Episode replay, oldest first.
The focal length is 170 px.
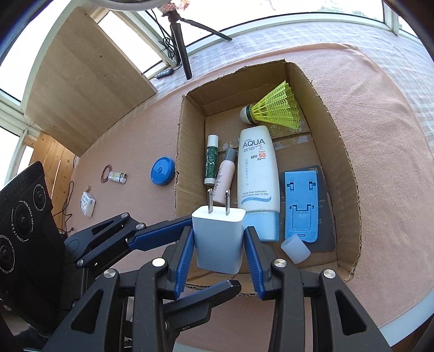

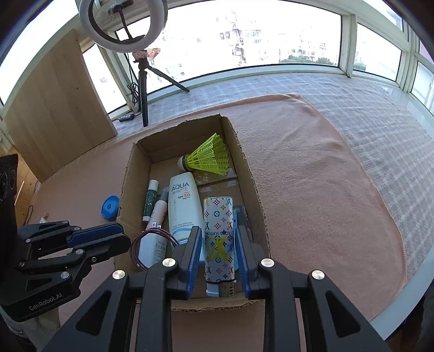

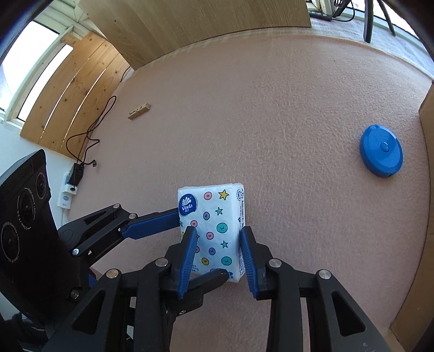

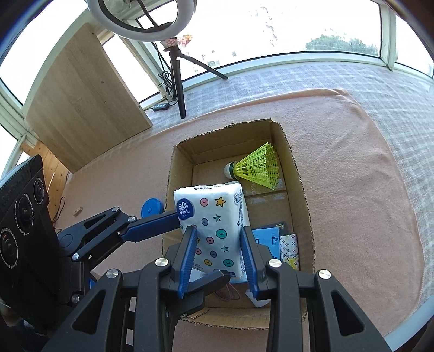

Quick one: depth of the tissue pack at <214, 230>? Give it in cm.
About 11.7 centimeters.
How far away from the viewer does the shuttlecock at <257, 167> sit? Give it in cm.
Maybe 20.8 centimeters.
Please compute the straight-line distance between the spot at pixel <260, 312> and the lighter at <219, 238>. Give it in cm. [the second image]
I'd say 12.8 centimeters.
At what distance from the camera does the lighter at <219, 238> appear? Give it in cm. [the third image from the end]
It's about 11.8 centimeters away.
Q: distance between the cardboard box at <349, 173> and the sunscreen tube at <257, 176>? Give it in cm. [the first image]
They're about 9.4 centimeters apart.
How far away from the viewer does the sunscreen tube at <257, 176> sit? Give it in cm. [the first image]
Looks like 17.2 centimeters.
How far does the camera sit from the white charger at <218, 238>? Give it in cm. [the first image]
Maybe 11.1 centimeters.
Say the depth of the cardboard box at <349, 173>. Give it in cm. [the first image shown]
I'd say 10.9 centimeters.
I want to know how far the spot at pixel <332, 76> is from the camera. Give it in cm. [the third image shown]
About 13.3 centimeters.
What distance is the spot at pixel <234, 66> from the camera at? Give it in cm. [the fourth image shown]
The camera is 42.4 centimeters from the spot at pixel <234, 66>.
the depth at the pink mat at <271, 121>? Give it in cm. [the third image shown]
Depth: 15.9 centimeters.
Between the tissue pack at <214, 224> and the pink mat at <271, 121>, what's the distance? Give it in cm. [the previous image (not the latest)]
11.9 centimeters or so.
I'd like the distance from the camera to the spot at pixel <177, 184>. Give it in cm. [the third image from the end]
24.0 centimeters or so.
